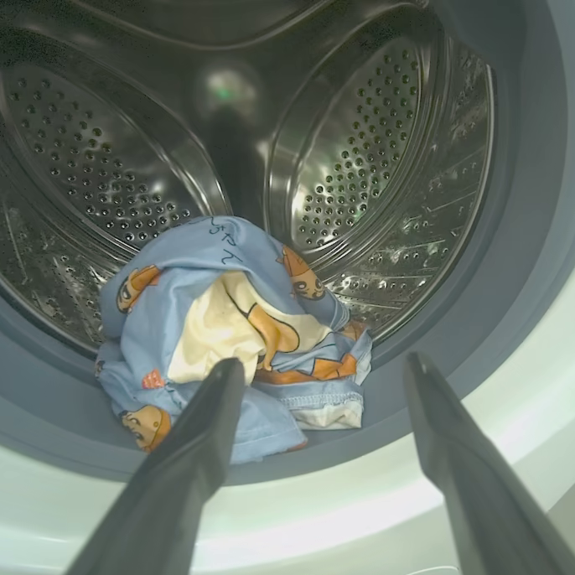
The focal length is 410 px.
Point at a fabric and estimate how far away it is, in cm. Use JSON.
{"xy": [218, 296], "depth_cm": 23.2}
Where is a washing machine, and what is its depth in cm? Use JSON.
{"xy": [448, 141], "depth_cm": 49.7}
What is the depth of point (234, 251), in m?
0.23
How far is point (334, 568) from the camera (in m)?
0.35
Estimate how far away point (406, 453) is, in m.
0.30
